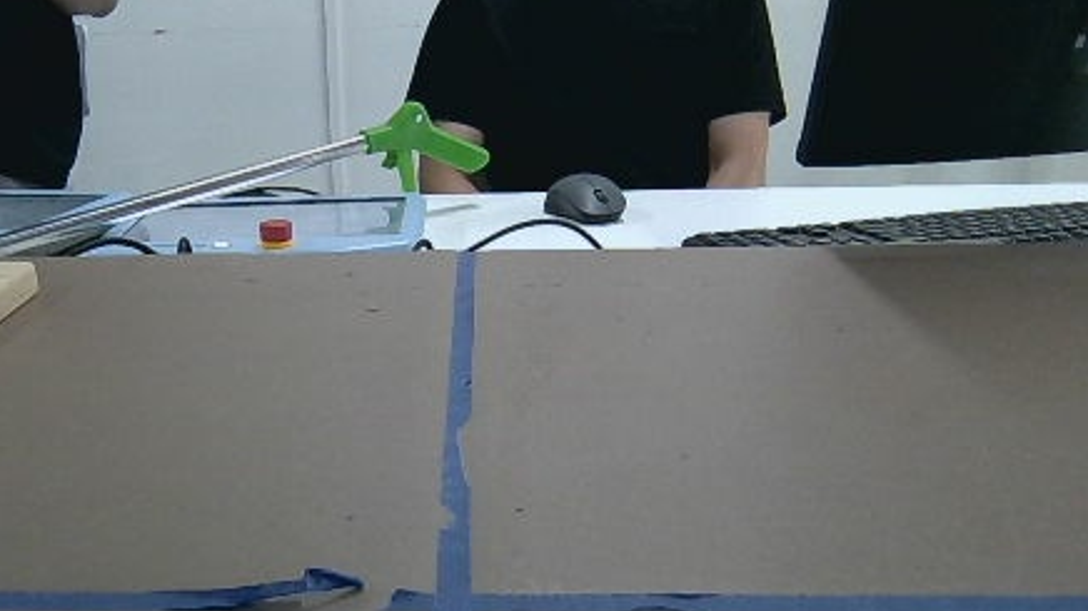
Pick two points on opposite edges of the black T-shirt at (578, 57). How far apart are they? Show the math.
Actual size ≈ 48.2 cm
Edge pixels: (416, 62), (771, 52)
Size in the image = √((771 - 416)² + (62 - 52)²) = 355 px
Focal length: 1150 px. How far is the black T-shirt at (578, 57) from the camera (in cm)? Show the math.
Distance = focal length × actual size / size in the image = 1150 × 48.2 / 355 = 156.1 cm
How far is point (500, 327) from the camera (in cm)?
55.2
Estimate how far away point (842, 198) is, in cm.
127.7
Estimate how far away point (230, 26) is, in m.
2.455
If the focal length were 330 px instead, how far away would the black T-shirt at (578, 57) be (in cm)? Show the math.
Distance = focal length × actual size / size in the image = 330 × 48.2 / 355 = 44.8 cm
